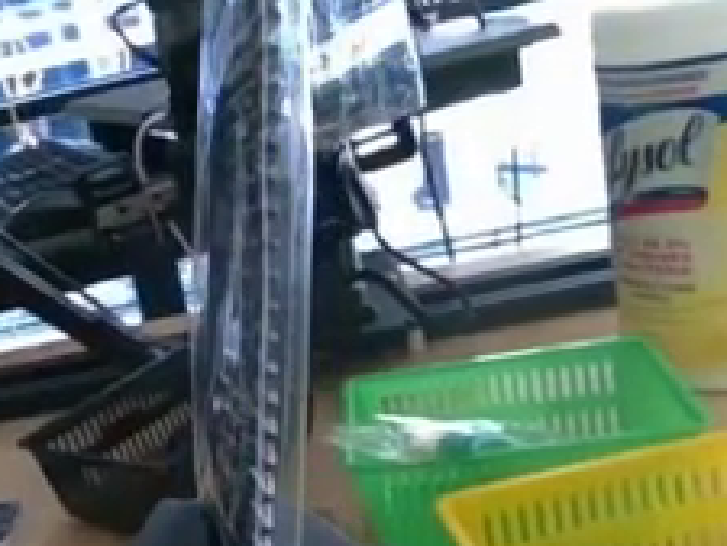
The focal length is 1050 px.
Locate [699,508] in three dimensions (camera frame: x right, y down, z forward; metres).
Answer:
(0.129, 0.094, 0.442)

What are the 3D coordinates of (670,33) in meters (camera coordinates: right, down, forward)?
(0.146, -0.116, 0.570)

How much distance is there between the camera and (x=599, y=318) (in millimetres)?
758

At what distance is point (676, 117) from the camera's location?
0.577 metres

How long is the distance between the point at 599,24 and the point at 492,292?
0.239 metres

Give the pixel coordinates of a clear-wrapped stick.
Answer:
[256,127]

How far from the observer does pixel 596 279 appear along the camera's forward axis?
30.81 inches

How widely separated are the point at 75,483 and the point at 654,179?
0.345m

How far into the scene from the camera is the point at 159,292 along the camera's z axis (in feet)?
3.608

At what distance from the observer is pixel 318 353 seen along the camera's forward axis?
28.98 inches

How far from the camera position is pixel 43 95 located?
3.345 metres

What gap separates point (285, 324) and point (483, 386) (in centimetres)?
48.3

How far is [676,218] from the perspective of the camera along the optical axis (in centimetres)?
59.2

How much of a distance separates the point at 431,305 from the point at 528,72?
0.569m

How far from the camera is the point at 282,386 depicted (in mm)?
88
